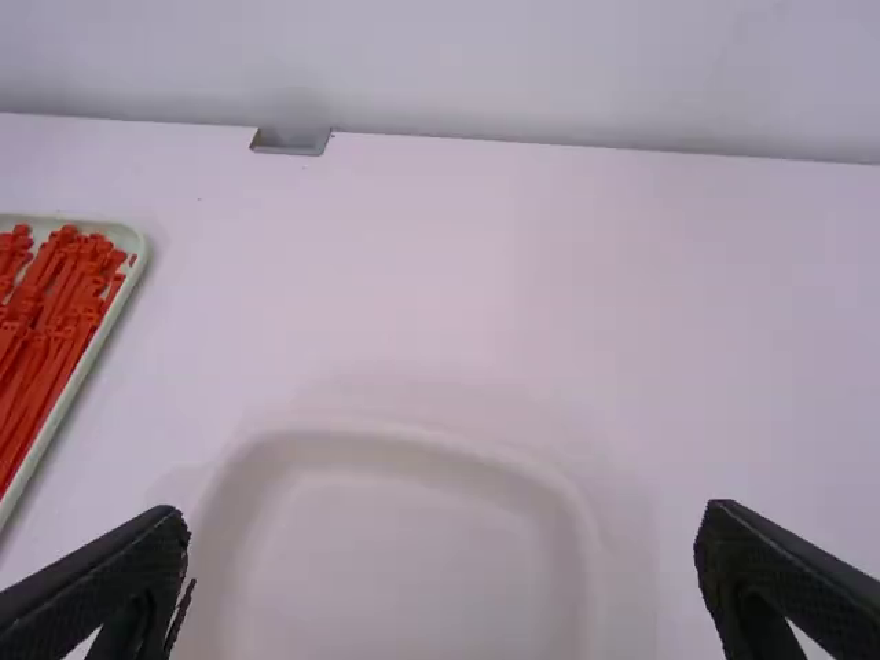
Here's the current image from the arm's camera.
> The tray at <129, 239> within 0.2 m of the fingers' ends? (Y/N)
N
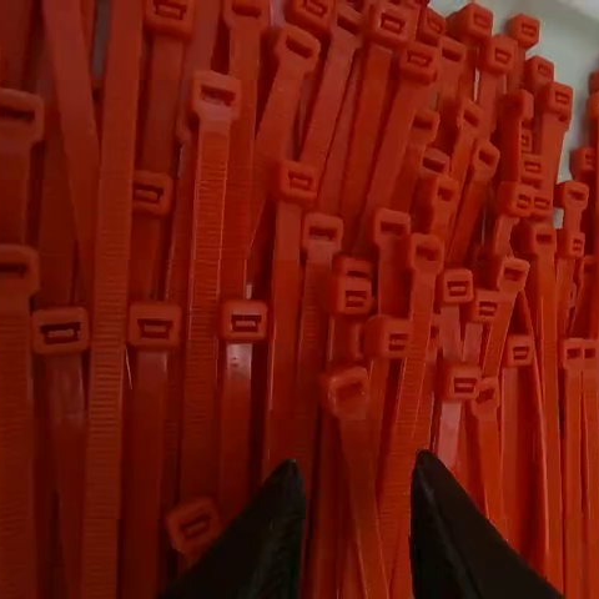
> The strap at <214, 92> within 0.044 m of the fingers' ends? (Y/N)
N
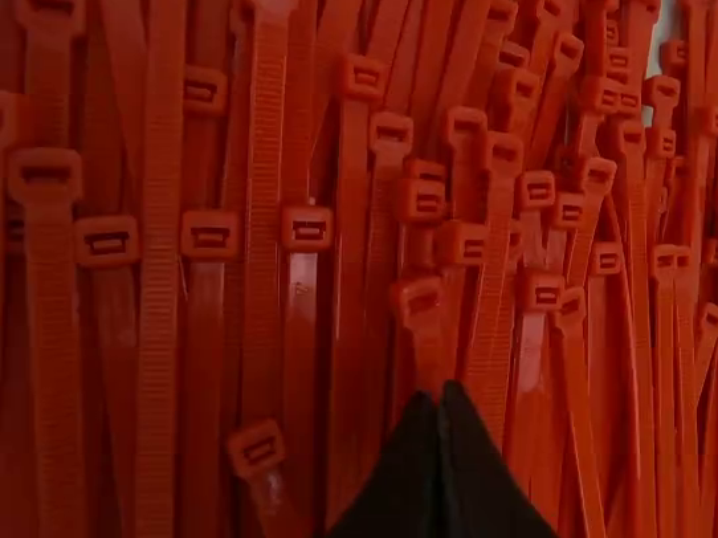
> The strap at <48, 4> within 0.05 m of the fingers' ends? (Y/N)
N
